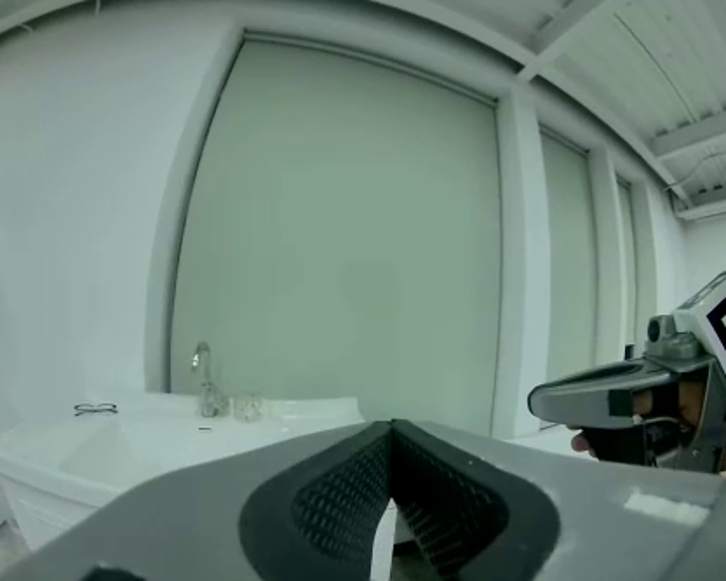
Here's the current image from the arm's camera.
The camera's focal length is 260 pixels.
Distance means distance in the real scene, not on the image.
Q: Calculate the distance from point (624,152) to point (455,353). Use a full sentence.
A: The direct distance between point (624,152) and point (455,353) works out to 2.54 m.
Q: What's the depth to point (352,273)? Tell me briefly.
A: The z-distance from the camera to point (352,273) is 1.14 m.
Q: From the camera's point of view, which is nearer: point (624,152) or point (181,440)? Use a full sentence.
A: Between point (624,152) and point (181,440), the one more in the foreground is point (181,440).
Q: In this picture, how far from the camera is point (389,51)? Use a full sentence.
A: The distance between the camera and point (389,51) comes out to 1.19 m.
Q: From the viewpoint of this shot, is point (436,334) under 0.9 m away? Write 1 for yes and 0 for no.
A: 0
